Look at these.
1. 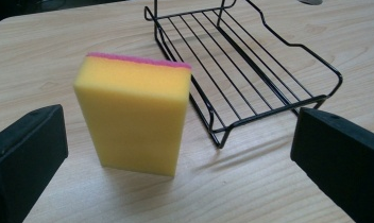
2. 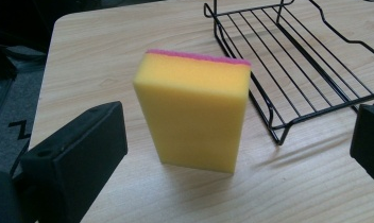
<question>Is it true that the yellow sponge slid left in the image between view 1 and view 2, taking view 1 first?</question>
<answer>no</answer>
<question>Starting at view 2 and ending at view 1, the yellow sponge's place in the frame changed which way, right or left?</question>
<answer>left</answer>
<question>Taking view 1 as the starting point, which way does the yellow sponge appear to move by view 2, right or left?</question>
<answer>right</answer>
